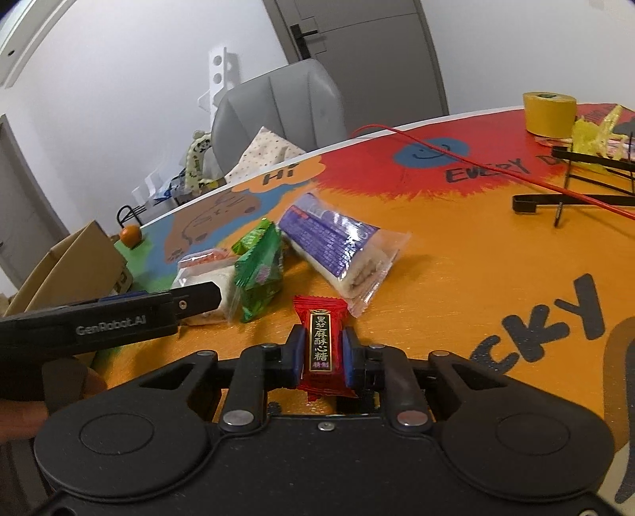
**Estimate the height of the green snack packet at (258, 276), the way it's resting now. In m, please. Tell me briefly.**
It's 0.042 meters tall.

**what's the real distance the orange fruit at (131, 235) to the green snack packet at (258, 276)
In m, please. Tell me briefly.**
The distance is about 0.386 meters.

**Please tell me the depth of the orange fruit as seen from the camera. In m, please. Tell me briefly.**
It's about 0.437 meters away.

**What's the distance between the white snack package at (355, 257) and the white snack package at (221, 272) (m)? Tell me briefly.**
approx 0.117 meters

